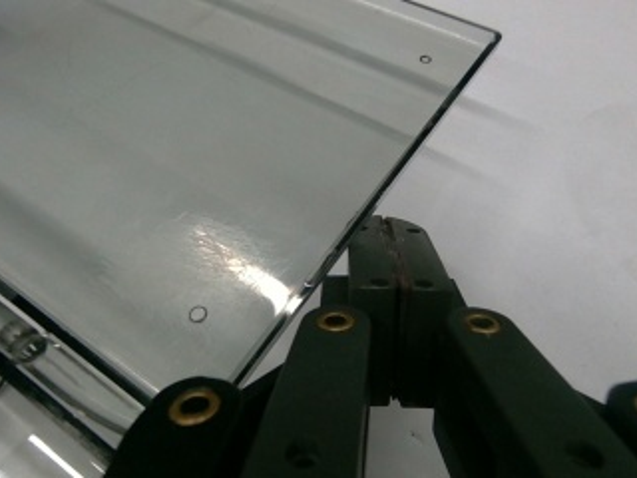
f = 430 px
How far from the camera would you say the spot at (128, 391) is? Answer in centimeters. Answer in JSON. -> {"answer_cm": 9.7}
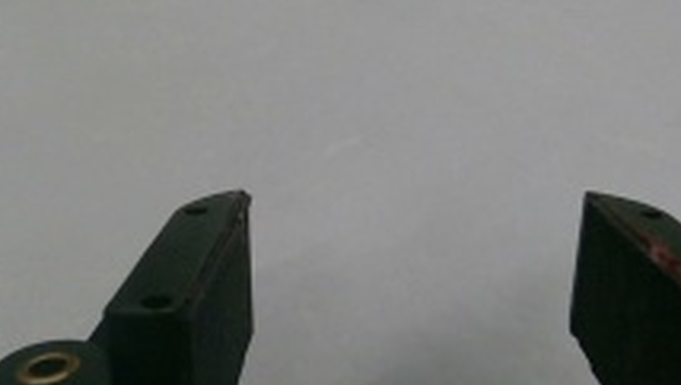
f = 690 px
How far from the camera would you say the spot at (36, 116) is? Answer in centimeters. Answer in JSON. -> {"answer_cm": 17.8}
